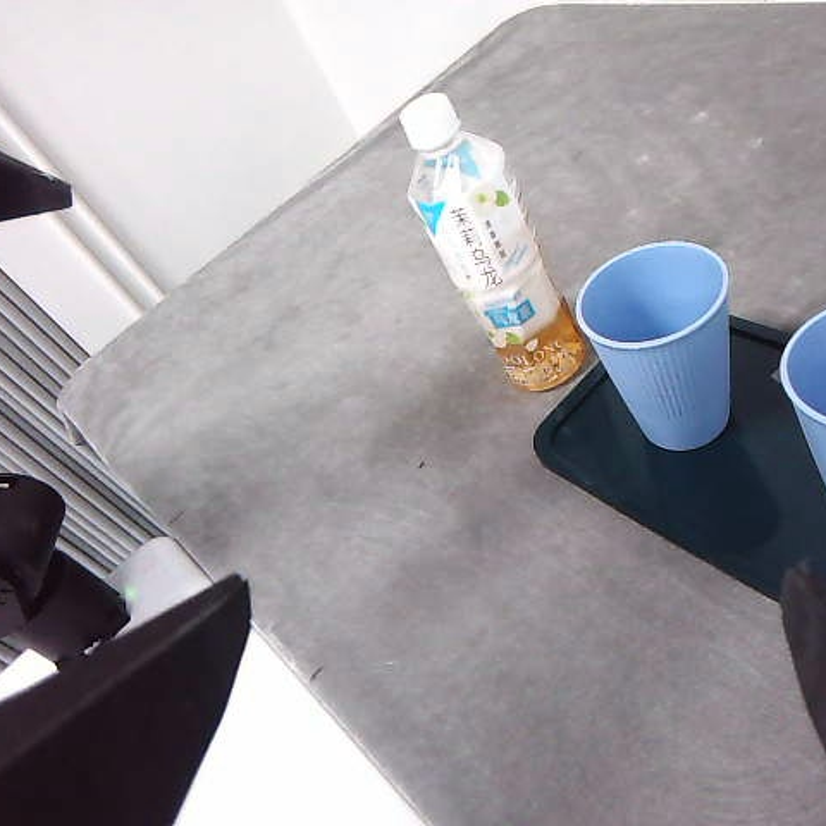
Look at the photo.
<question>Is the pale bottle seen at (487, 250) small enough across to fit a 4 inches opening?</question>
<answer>yep</answer>
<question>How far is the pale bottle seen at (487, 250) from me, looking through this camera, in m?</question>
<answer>Close to 0.456 meters.</answer>
